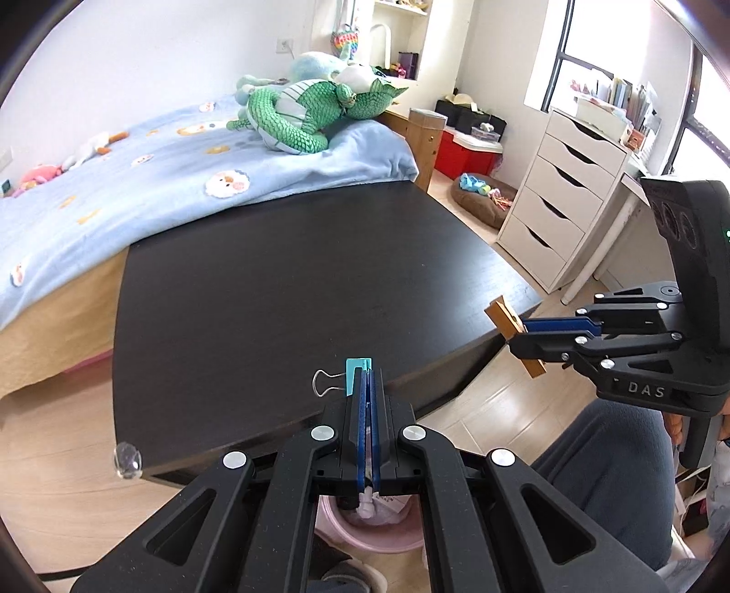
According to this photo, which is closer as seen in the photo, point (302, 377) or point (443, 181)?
point (302, 377)

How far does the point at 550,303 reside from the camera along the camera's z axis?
974 mm

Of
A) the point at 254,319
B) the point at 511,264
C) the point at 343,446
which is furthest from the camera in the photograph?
the point at 511,264

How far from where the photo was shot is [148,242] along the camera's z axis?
1.172 feet

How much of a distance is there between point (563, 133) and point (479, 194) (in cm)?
62.4

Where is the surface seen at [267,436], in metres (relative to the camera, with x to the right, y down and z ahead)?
(-0.092, 0.116, 0.225)

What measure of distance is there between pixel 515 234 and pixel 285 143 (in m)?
0.994

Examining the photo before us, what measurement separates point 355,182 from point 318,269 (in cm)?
27.0

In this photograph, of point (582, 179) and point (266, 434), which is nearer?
point (266, 434)

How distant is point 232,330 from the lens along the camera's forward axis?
0.923 ft

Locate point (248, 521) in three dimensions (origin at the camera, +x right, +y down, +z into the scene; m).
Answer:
(-0.031, 0.056, 0.053)

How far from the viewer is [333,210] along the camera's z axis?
17.99 inches

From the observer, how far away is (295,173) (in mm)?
459

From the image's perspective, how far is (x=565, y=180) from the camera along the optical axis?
2.479ft

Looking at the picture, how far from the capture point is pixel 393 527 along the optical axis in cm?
42.3

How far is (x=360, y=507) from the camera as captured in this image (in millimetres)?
445

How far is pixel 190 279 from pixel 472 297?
0.380 metres
